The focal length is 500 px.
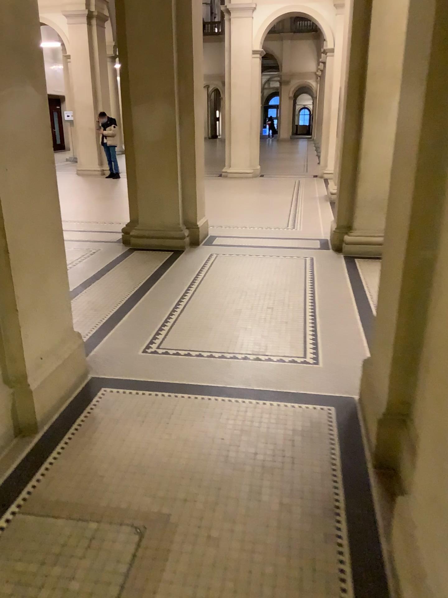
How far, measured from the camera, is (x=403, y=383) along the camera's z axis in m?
2.13

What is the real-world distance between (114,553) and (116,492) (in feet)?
1.07

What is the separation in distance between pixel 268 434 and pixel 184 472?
1.62 feet

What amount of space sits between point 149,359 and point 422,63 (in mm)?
2335

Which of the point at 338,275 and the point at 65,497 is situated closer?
the point at 65,497

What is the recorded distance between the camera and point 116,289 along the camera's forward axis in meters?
4.59

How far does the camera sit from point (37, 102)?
7.69ft

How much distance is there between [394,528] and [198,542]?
72cm

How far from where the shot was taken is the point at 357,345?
3479mm

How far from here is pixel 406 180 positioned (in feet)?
6.35

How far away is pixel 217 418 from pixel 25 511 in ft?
3.36

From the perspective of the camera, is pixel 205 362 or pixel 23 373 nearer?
pixel 23 373

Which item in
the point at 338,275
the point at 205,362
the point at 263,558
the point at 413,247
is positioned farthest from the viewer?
the point at 338,275

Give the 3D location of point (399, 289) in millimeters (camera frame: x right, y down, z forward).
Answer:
(729, -11, 2053)

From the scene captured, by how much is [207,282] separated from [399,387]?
9.31 ft

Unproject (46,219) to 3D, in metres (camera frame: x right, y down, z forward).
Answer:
(-0.90, -0.37, 2.52)

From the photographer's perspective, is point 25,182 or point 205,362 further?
point 205,362

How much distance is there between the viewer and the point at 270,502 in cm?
206

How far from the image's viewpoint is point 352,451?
238 centimetres

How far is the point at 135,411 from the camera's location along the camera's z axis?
272cm

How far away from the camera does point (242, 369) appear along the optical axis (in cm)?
318

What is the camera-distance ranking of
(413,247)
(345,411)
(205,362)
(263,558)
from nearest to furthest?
(263,558), (413,247), (345,411), (205,362)

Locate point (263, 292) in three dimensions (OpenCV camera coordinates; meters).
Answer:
(0.37, 0.00, 4.53)
